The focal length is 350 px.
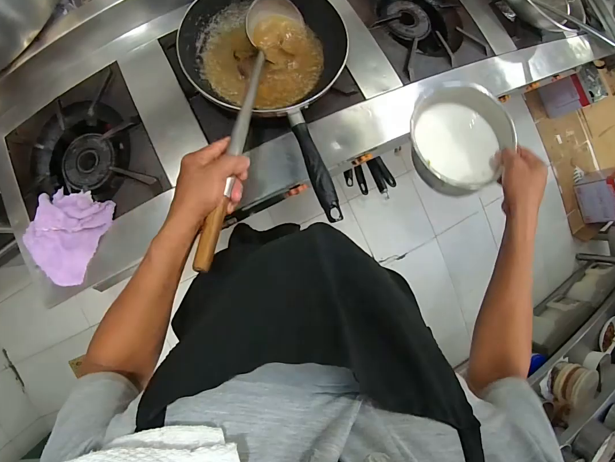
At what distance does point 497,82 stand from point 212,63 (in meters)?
0.645

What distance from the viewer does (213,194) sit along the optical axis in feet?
1.291

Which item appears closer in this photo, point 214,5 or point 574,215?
point 214,5

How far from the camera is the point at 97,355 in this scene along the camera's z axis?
1.073ft

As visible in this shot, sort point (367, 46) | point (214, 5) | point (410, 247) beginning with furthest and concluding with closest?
point (410, 247) > point (367, 46) > point (214, 5)

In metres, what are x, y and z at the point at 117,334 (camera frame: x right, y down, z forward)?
(-0.210, 0.116, 0.341)

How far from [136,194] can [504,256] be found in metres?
0.586

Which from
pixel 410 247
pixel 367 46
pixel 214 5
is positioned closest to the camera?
pixel 214 5

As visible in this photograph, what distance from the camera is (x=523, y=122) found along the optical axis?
60.56 inches

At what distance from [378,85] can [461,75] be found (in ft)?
0.781

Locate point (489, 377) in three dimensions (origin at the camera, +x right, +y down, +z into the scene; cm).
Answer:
(22.1, 16.5, 35.0)

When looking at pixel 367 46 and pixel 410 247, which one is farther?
pixel 410 247

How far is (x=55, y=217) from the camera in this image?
0.527m

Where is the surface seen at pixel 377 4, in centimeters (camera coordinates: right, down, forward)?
(17.9, -51.3, 67.7)

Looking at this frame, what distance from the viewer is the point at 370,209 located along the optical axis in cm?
137.1

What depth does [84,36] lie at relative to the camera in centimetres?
56.8

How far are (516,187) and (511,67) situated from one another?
20.40 inches

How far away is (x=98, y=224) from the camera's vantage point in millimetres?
541

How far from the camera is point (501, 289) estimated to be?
1.248ft

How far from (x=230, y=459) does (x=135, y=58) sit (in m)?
0.713

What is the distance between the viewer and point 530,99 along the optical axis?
153.0 centimetres

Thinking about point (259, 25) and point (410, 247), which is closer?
point (259, 25)

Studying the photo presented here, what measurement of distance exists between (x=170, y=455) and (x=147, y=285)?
25.9cm
